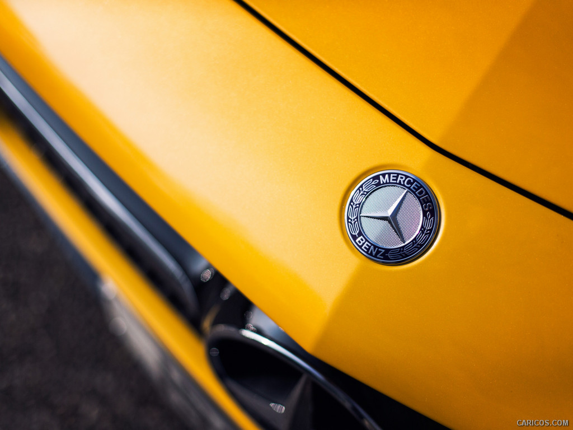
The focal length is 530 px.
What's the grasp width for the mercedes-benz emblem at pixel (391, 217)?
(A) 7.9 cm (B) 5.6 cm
(B)

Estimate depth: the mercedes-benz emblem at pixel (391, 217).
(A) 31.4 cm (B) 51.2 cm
(A)

